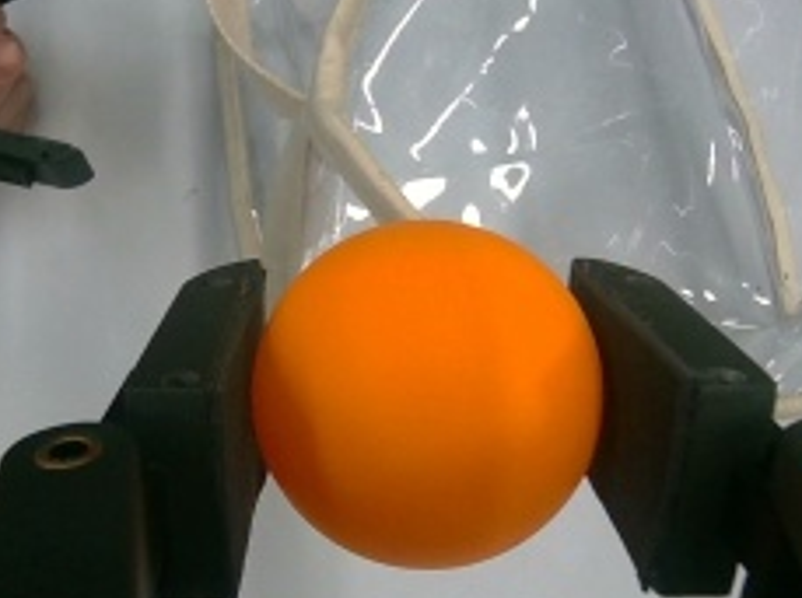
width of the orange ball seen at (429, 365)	4.2 cm.
